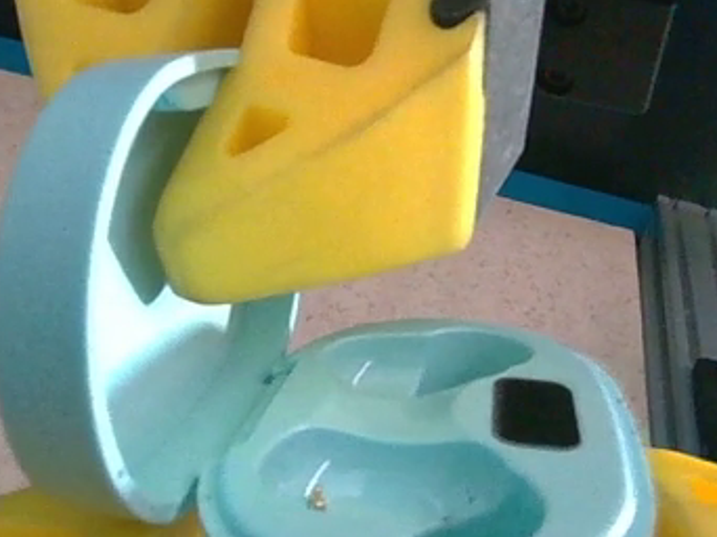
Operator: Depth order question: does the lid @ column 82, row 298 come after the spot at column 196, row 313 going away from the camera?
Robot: No.
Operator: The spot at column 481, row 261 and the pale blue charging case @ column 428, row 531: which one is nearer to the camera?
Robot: pale blue charging case @ column 428, row 531
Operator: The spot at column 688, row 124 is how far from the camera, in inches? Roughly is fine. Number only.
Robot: 26
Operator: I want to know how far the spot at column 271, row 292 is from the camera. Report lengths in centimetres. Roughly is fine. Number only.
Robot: 9
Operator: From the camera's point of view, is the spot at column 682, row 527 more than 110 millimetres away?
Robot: No.
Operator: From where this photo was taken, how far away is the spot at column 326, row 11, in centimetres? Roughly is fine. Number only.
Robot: 8
